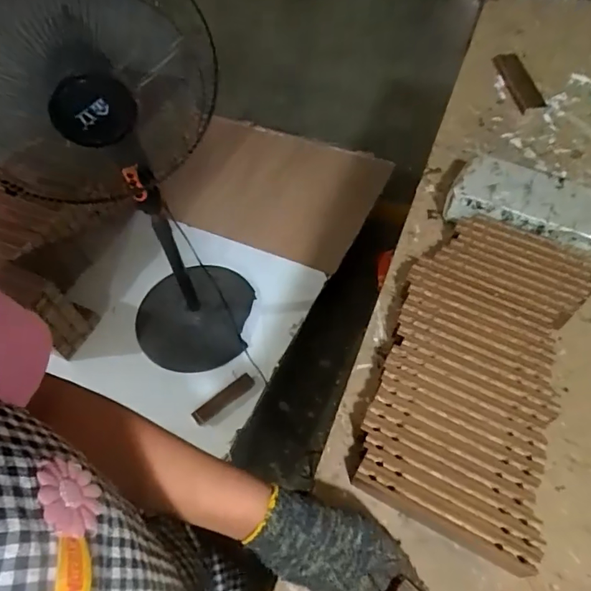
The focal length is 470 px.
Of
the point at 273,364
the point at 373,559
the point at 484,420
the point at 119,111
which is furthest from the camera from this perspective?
the point at 273,364

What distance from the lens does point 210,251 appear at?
1.472 m

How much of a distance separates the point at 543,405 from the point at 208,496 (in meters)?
0.350

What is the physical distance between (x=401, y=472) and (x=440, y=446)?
48mm

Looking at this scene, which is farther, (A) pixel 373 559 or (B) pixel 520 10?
(B) pixel 520 10

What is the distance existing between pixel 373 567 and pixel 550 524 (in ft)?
0.622

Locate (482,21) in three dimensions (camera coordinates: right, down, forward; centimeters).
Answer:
(35.3, -51.9, 90.5)

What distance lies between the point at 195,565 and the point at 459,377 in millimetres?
319

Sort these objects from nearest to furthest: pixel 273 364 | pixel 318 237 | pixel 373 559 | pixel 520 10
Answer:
1. pixel 373 559
2. pixel 520 10
3. pixel 273 364
4. pixel 318 237

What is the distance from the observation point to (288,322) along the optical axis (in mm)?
1355

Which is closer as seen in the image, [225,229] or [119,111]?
[119,111]

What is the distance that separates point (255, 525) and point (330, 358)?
3.283 ft

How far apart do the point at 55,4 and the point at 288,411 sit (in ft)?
3.418

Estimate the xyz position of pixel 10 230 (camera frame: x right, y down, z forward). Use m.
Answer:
(-0.844, -0.191, 1.379)

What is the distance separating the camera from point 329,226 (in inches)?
64.53

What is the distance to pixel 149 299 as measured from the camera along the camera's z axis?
4.605 ft

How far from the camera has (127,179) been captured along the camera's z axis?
93.0cm

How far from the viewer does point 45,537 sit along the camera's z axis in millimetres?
202

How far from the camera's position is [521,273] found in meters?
0.579

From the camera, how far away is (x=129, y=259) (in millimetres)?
1453

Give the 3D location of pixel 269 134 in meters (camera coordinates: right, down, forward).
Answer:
(-0.096, -0.586, 1.723)

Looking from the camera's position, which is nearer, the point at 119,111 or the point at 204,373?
the point at 119,111

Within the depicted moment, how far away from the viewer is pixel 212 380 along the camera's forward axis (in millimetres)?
1272
